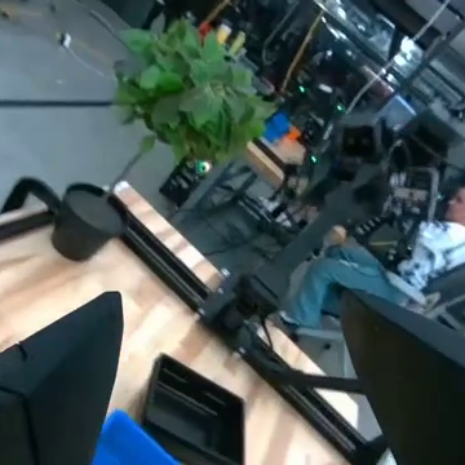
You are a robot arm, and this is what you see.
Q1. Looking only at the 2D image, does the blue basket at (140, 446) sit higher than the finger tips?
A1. No.

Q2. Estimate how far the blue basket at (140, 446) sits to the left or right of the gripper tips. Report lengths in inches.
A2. Maybe 2.9 inches to the left.

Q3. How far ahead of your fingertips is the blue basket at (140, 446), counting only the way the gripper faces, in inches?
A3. Roughly 10.9 inches ahead of the tips.

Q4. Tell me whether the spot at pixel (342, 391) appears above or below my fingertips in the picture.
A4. In the picture, the spot at pixel (342, 391) is below the fingertips.

